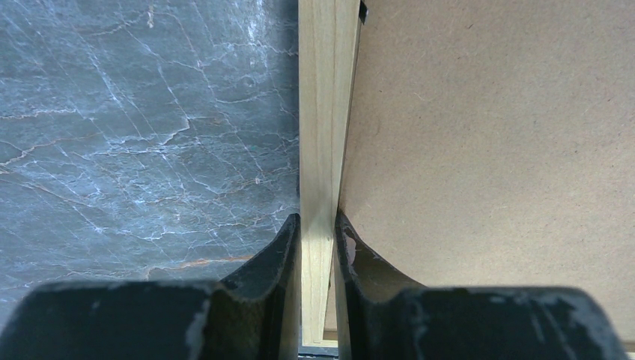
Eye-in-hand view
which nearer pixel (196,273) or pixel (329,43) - pixel (329,43)
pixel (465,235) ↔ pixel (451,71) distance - 87 mm
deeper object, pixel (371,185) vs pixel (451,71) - pixel (371,185)
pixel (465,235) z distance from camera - 154 mm
